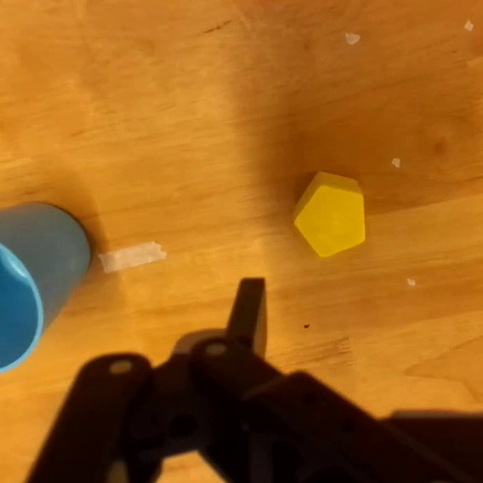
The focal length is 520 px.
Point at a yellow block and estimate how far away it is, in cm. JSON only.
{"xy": [329, 216], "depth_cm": 27.0}
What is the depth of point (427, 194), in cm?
31.0
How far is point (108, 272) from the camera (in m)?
0.327
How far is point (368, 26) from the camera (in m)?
0.279
